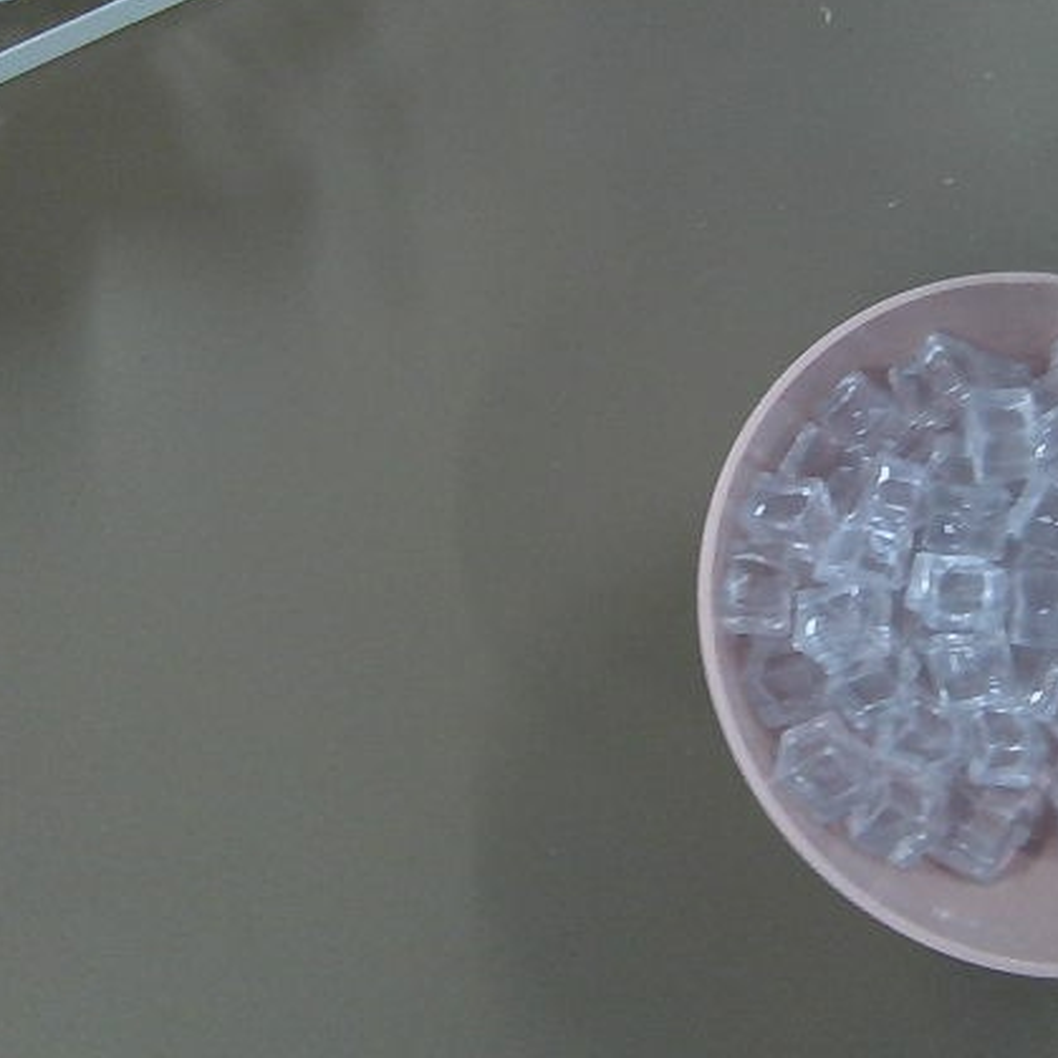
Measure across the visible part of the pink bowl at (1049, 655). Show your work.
Real size ≈ 19.8 cm
Edges: (1044, 276), (1044, 975)
Apparent size = 975 - 276 = 699 px
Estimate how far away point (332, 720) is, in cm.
41.1
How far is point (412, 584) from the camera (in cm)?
42.1
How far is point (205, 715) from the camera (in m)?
0.409
